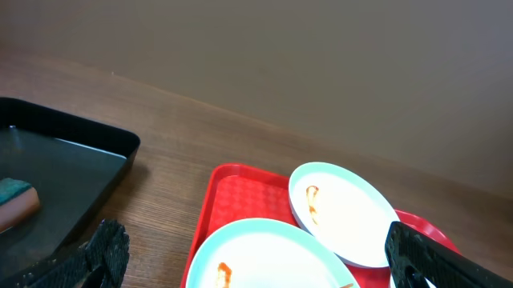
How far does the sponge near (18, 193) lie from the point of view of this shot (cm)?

Seen from the camera, the sponge near (18, 193) lies at a depth of 23 cm.

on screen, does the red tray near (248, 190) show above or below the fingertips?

The red tray near (248, 190) appears above the fingertips in the frame.

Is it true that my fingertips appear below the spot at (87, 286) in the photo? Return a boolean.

False.

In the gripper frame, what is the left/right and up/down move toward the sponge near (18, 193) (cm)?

To line the gripper up with the sponge near (18, 193) in its own frame, it should move 21 cm left and 7 cm down.

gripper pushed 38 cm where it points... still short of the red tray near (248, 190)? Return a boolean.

False

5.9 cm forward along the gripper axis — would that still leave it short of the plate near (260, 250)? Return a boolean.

True

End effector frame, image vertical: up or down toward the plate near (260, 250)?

Aiming the end effector at the plate near (260, 250) requires, in the camera image, a move down.

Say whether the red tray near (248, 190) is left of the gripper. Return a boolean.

True

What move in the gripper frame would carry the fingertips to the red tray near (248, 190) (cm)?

Measured from the fingertips in gripper coordinates, the red tray near (248, 190) lies 1 cm left, 16 cm down and 25 cm forward.

